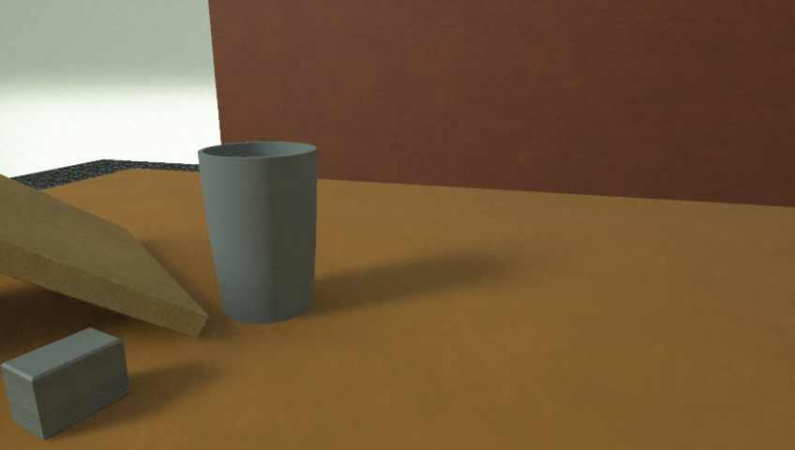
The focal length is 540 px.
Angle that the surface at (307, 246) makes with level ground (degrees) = 86°
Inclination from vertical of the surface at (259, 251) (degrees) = 4°
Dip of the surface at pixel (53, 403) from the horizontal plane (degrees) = 90°
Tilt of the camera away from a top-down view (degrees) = 74°
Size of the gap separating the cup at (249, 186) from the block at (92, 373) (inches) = 2.4 inches
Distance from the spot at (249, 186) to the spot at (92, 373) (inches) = 3.6 inches
